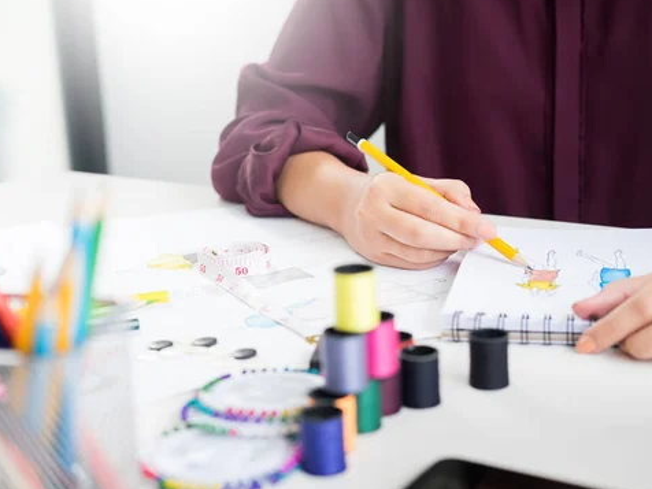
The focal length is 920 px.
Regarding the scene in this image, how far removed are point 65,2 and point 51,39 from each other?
0.11 meters

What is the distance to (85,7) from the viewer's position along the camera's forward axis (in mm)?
2575

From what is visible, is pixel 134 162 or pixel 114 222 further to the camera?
pixel 134 162

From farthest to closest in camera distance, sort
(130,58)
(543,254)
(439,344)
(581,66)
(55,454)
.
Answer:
(130,58) → (581,66) → (543,254) → (439,344) → (55,454)

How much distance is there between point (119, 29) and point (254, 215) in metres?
1.65

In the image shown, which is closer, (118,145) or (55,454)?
(55,454)

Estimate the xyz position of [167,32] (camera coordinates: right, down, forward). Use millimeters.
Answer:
(-414, -556, 2405)

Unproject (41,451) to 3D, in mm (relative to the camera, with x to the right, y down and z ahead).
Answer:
(-117, 85, 374)

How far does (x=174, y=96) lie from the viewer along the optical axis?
246cm

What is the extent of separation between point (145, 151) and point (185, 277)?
1.82 m

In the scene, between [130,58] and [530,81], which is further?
[130,58]

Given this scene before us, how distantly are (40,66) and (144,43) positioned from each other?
310 mm

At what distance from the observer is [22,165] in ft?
8.24

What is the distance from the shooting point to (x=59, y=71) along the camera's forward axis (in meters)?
2.59

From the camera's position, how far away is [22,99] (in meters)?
2.49

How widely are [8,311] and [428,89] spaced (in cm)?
101

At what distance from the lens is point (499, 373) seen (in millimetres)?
581

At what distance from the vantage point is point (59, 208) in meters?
1.12

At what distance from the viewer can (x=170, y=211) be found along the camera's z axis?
3.56ft

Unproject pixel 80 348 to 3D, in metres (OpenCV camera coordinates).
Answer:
(-0.10, 0.04, 0.37)

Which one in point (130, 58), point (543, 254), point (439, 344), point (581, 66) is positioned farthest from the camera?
point (130, 58)

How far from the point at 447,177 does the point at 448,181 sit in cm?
46

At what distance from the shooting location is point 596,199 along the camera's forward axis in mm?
1252
